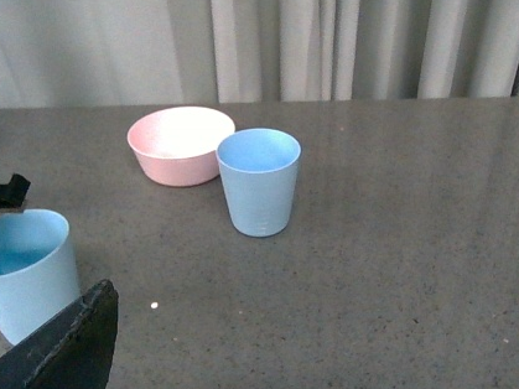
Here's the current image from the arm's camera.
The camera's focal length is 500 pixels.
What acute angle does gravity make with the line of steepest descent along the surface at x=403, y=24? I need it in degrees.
approx. 3°

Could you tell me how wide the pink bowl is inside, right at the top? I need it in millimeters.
approx. 111 mm

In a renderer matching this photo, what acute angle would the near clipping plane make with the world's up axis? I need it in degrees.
approx. 35°

